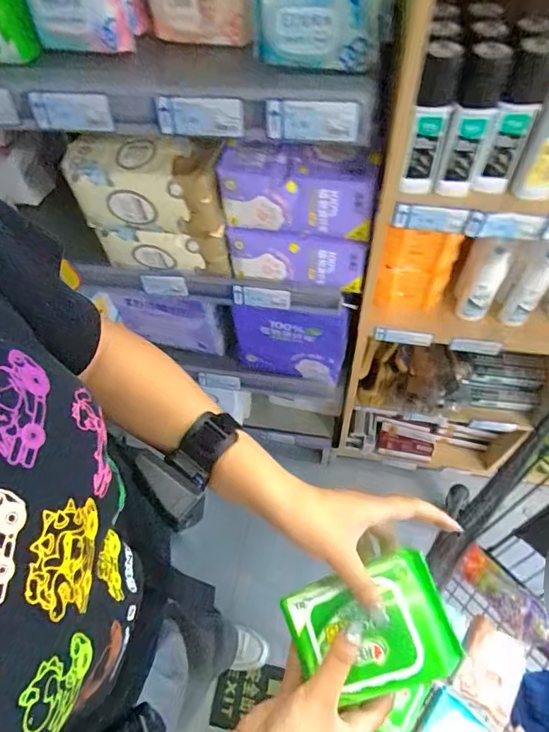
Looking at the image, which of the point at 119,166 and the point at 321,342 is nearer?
the point at 119,166

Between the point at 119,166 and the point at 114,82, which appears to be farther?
the point at 119,166

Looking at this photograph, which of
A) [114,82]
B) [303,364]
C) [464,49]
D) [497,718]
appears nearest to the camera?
[464,49]

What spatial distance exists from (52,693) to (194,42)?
66.1 cm

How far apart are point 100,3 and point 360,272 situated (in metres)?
0.45

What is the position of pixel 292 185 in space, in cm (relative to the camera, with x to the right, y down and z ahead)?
(2.3, -23.2, 59.8)

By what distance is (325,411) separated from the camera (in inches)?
52.14

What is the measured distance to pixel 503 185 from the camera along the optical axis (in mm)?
554

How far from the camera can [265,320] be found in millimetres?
870

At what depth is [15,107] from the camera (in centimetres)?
53.9

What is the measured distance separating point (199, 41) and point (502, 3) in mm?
344

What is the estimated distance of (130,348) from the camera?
1.316 ft

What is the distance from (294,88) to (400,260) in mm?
320

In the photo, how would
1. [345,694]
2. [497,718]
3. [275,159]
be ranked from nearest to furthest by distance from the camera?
[345,694]
[275,159]
[497,718]

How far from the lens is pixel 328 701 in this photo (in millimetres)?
326

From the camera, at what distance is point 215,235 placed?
0.66 meters

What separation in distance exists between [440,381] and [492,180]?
1.680 ft

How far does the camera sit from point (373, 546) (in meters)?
0.41

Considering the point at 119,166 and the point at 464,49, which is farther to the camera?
the point at 119,166

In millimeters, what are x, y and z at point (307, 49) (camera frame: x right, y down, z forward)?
(36, -343, 502)

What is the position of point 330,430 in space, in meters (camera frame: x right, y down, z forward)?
(0.158, 0.182, 1.321)

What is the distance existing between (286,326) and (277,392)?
219 millimetres

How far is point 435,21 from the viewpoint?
0.48m
